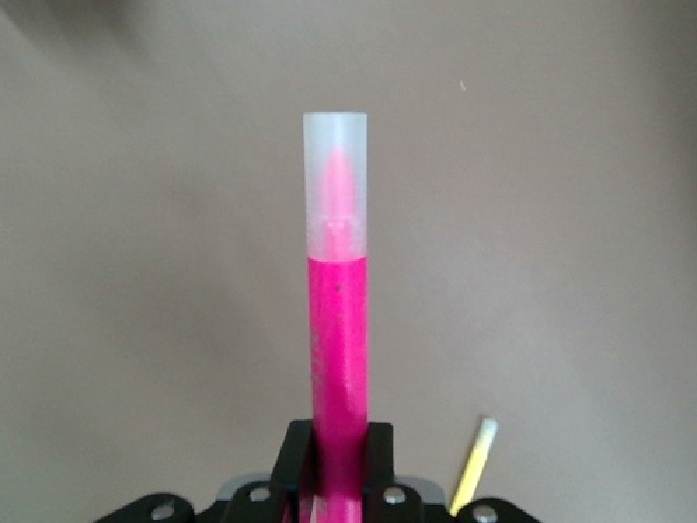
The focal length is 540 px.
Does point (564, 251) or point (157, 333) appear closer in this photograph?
point (157, 333)

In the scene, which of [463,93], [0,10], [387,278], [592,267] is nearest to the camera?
[0,10]

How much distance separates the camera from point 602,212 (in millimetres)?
515

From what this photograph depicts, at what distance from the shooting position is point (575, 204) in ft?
1.658

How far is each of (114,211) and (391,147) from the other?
22.4cm

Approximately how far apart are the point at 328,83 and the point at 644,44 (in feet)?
0.946

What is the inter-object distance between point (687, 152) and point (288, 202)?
39.3 cm

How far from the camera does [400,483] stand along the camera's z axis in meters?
0.122

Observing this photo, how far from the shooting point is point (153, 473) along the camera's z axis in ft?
1.662

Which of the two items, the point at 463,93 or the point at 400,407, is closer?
the point at 463,93

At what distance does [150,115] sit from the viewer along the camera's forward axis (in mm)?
407

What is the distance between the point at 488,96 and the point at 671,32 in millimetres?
184

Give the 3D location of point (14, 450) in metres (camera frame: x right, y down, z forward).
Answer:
(-0.281, 0.160, 0.471)

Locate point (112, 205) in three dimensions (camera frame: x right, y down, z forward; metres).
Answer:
(-0.179, -0.043, 0.423)

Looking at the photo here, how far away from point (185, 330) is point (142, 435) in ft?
0.359

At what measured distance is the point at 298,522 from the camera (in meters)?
0.129

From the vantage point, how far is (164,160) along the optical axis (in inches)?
16.50

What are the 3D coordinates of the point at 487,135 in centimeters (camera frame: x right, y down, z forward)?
(12.1, -11.0, 46.5)

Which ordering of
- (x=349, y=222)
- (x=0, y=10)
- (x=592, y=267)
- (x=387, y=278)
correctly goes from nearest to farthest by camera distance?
(x=349, y=222) → (x=0, y=10) → (x=387, y=278) → (x=592, y=267)

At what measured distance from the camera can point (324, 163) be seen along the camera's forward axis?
0.125 metres

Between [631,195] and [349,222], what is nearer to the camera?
[349,222]

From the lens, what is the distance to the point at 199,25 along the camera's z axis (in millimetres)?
394

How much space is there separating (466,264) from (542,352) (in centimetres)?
14.0
